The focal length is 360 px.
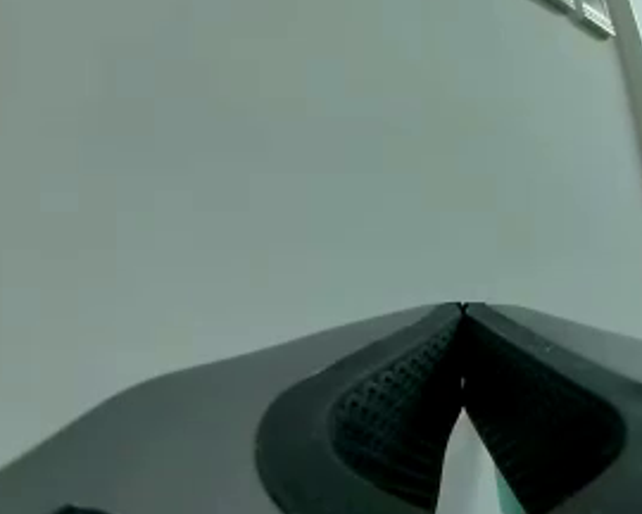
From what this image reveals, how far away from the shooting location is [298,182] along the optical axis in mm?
241

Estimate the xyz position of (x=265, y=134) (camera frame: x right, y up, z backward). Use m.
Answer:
(-0.039, 0.076, -0.234)

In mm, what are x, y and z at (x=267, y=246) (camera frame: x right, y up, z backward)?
(-32, 6, -235)

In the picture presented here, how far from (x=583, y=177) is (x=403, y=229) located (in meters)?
0.250

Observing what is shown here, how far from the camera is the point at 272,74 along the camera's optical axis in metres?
0.234

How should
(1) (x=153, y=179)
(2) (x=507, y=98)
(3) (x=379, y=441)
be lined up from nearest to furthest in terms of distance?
(3) (x=379, y=441) < (1) (x=153, y=179) < (2) (x=507, y=98)

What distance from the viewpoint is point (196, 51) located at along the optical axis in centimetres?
22.0

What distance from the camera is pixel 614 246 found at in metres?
0.341

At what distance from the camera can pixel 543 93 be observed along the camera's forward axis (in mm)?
314

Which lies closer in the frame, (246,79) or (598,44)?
(246,79)

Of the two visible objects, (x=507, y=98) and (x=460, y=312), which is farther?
(x=507, y=98)

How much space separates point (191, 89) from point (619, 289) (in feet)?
1.536

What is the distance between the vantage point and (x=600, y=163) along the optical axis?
340 millimetres

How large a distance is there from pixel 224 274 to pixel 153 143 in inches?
3.39

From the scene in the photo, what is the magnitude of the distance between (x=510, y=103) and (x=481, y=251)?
6.18 inches

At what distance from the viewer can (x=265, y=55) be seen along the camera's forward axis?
233mm

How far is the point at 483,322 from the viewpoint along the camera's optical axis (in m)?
0.093

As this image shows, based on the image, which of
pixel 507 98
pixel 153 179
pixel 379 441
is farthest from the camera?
pixel 507 98

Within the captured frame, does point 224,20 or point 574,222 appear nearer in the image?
point 224,20

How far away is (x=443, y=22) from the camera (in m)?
0.276

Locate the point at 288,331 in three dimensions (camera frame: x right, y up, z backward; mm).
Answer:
(-20, -45, -237)

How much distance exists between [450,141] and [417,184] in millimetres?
53

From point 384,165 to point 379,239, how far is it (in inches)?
2.13
